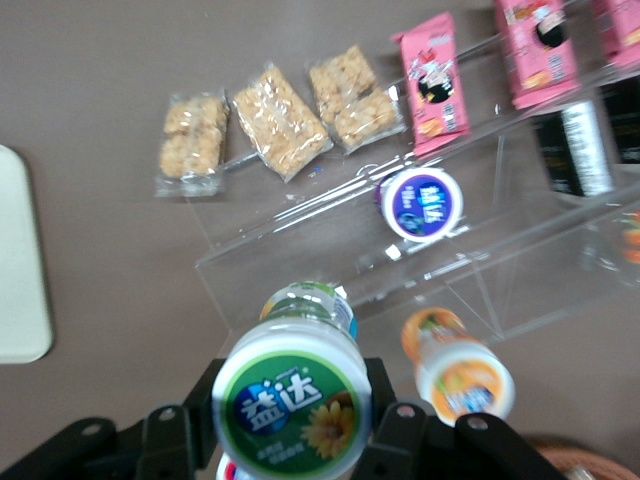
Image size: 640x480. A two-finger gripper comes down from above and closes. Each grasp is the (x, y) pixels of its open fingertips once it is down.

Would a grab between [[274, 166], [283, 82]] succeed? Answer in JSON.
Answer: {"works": false, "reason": "too_narrow"}

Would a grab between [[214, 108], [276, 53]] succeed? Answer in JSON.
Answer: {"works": false, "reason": "slips"}

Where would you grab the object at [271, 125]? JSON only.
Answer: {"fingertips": [[247, 151], [311, 98]]}

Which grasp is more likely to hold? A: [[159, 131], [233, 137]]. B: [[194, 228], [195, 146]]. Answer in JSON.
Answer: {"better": "A", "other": "finger_hits_object"}

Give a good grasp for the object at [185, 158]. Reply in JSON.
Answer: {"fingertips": [[155, 143], [234, 145]]}

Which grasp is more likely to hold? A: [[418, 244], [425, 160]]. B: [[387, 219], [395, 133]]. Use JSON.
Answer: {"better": "A", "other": "finger_hits_object"}

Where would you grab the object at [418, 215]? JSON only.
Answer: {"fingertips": [[398, 246], [430, 155]]}

